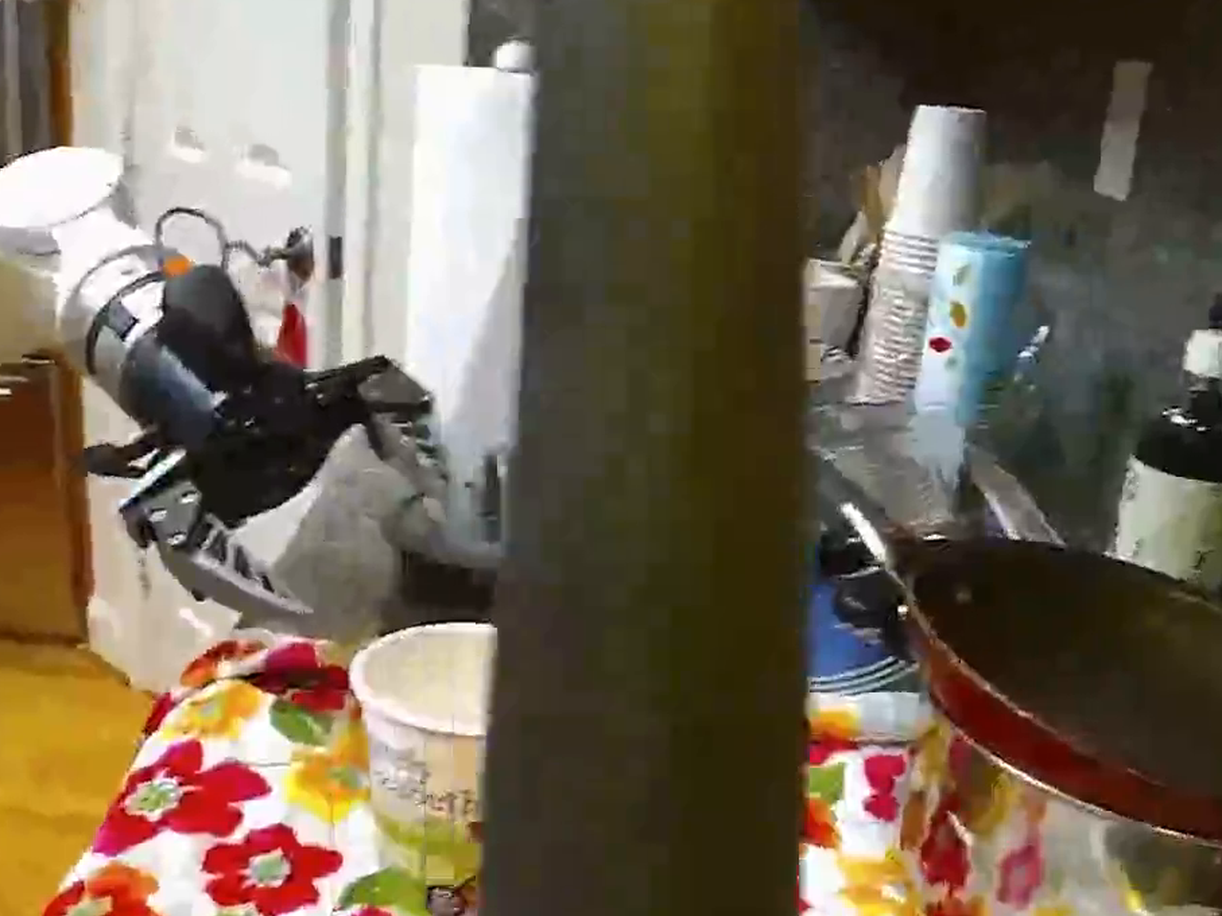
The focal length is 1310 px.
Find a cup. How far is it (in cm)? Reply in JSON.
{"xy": [426, 679], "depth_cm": 51.5}
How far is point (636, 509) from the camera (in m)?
0.08
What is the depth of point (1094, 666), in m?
0.54
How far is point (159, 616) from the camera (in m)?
2.30
